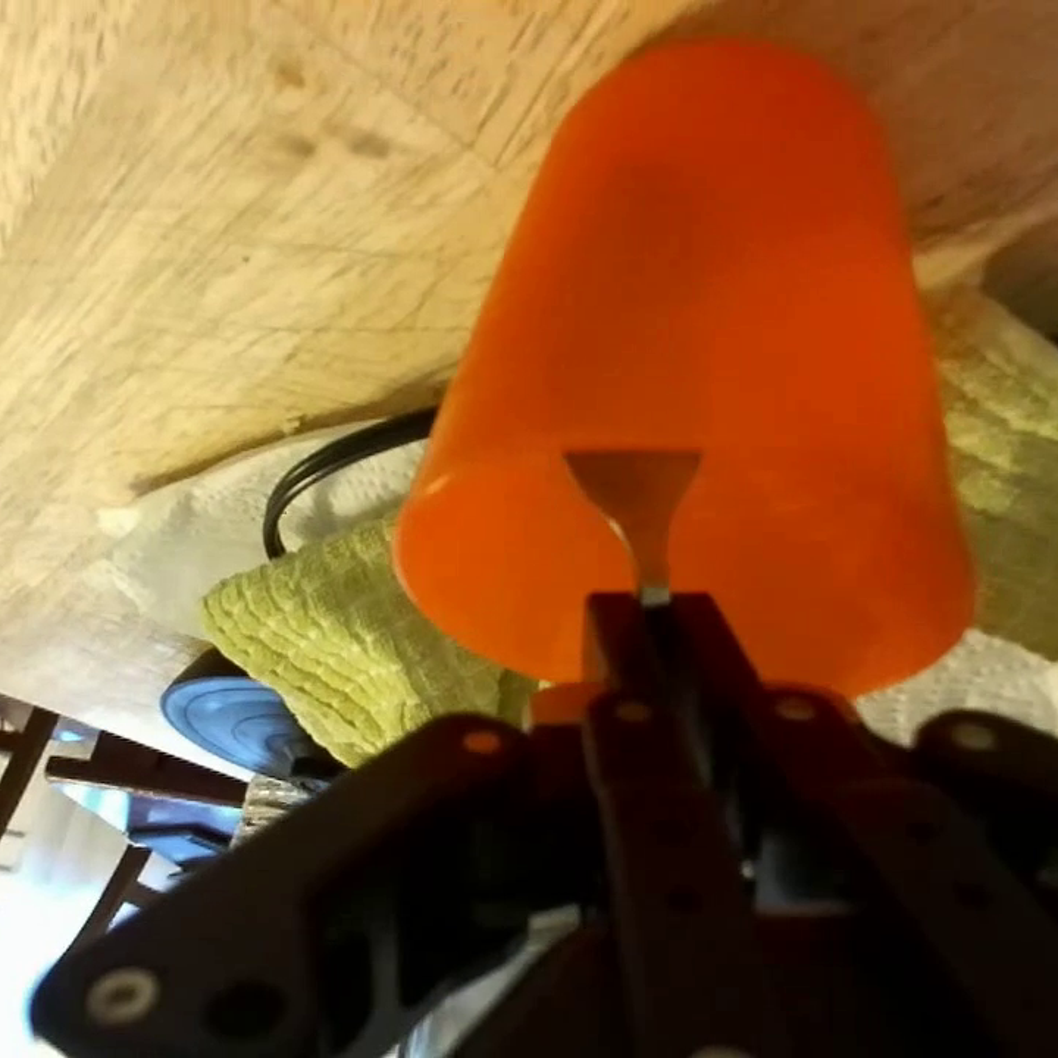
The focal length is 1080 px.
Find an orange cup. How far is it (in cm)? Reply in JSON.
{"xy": [701, 325], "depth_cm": 13.7}
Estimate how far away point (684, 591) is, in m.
0.174
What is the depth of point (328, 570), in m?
0.292
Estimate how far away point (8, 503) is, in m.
0.359
